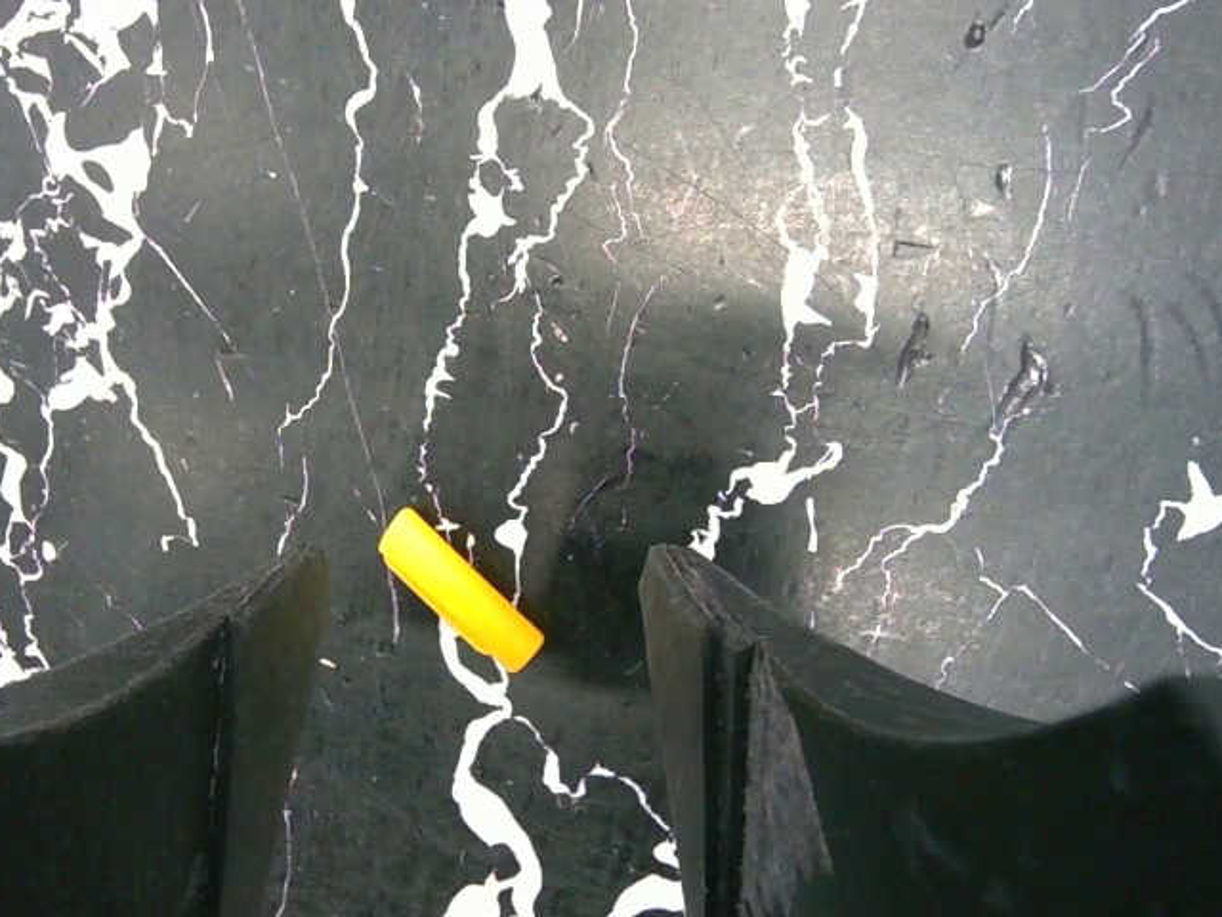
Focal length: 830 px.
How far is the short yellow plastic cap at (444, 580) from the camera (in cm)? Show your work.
True size ≈ 4.2 cm
Edge pixels: (390, 528), (528, 662)
Size in pixels = √((528 - 390)² + (662 - 528)²) = 192 px
Depth = focal length · true size / size in pixels = 830 · 4.2 / 192 = 18.2 cm
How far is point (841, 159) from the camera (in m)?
0.157
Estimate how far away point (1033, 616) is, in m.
0.164
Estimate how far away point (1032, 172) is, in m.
0.150
